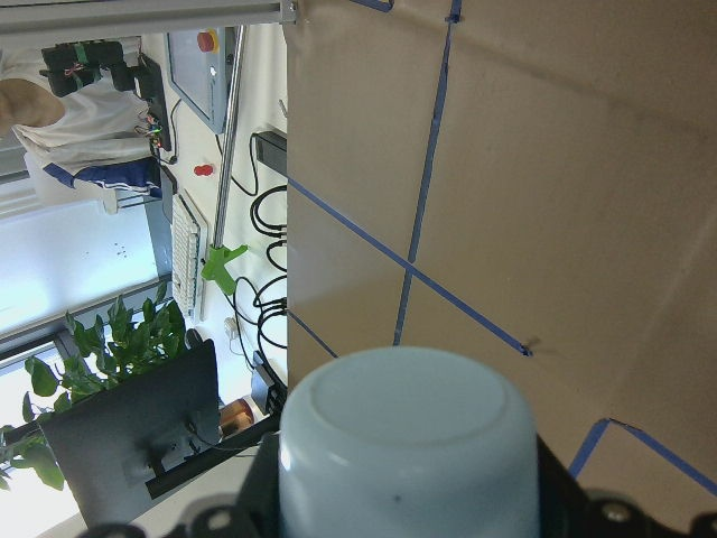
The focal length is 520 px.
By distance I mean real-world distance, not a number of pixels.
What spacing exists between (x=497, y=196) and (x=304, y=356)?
0.513 m

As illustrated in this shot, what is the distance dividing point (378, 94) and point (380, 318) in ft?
0.895

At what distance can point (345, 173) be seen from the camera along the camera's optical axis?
1.984 ft

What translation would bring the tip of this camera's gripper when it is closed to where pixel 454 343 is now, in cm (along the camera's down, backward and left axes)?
(2.3, -40.3, -8.9)

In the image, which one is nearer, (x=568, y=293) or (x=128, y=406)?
(x=568, y=293)

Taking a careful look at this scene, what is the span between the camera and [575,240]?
408mm

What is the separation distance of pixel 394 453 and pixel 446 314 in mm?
464

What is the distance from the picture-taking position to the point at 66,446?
886 mm

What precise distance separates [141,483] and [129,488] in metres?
0.028

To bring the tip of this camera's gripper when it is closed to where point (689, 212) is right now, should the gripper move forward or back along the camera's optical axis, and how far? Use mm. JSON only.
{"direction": "forward", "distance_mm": 177}

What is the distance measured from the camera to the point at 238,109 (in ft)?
2.648

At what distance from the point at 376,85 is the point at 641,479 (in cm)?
42.9

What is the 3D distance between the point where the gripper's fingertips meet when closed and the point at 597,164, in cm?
29.6

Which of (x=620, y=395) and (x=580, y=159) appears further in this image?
(x=620, y=395)

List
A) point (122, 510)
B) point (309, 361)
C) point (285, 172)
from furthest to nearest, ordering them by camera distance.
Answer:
point (122, 510) → point (309, 361) → point (285, 172)

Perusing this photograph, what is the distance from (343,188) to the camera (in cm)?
61.9

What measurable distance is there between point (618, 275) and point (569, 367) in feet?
0.343

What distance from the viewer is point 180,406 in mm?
1042

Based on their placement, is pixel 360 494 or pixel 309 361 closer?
pixel 360 494

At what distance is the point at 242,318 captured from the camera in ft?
3.992

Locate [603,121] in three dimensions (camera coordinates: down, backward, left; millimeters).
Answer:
(-102, -359, -167)

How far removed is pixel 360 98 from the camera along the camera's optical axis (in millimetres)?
541

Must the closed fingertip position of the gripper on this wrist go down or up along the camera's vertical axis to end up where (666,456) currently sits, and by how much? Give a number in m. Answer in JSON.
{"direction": "down", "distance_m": 0.092}

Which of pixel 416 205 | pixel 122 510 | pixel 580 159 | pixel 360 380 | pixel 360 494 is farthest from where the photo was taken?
pixel 122 510

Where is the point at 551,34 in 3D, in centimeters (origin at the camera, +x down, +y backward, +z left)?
(-16.5, -36.6, -13.4)

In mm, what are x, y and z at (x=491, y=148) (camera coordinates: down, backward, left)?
(-101, -438, -110)

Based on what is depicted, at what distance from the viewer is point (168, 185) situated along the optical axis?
1.300m
